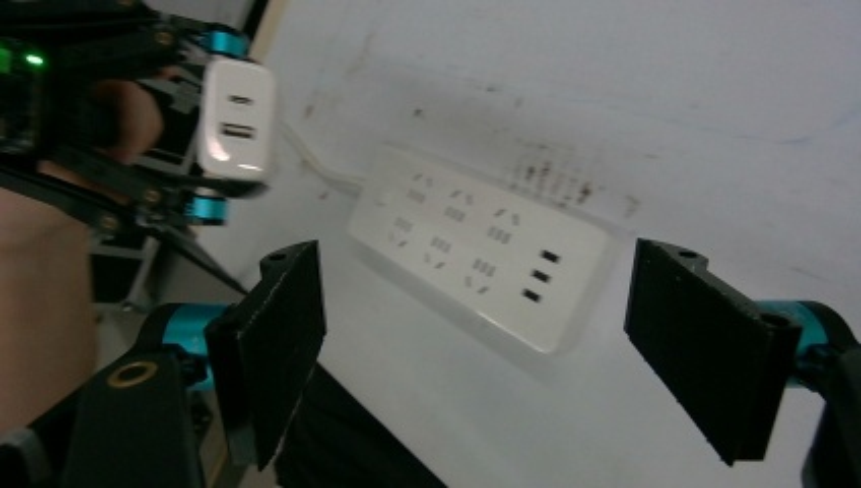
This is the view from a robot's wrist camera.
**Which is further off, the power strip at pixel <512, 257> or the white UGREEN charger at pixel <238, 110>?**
power strip

